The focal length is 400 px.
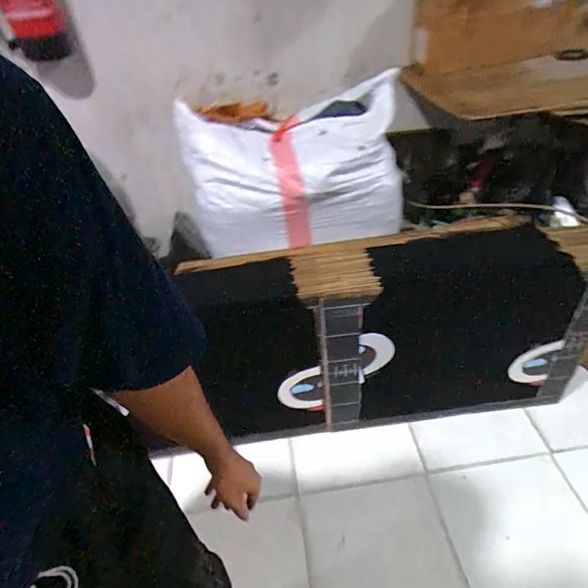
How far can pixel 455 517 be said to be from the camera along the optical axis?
115.4cm

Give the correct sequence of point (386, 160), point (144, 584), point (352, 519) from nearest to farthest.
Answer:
1. point (144, 584)
2. point (386, 160)
3. point (352, 519)

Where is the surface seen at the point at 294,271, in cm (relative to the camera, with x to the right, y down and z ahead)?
(0.1, -6.0, 107.3)

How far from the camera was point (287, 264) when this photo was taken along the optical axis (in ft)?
3.63

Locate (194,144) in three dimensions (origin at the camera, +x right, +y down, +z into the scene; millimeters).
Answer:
(-259, -390, 1052)

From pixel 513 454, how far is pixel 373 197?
36.48 inches

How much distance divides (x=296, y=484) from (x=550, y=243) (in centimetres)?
101.8

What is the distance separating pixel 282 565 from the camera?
113.5cm

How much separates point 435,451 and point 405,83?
48.98 inches

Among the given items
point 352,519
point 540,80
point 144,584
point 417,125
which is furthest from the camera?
point 417,125

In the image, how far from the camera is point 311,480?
126.6 centimetres

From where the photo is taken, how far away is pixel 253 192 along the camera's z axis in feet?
3.42

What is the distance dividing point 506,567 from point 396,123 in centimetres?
156.4

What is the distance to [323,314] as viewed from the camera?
3.467ft

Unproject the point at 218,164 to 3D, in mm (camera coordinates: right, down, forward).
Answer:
(-197, -338, 1054)

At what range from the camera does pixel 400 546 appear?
3.708 feet

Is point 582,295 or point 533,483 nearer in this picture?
point 582,295

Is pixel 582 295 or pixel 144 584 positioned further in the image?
pixel 582 295

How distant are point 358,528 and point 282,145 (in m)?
1.10

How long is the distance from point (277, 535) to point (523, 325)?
3.139 feet

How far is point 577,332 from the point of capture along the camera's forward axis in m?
1.16

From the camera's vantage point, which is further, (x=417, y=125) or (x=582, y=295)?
(x=417, y=125)

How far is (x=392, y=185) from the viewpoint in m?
1.09
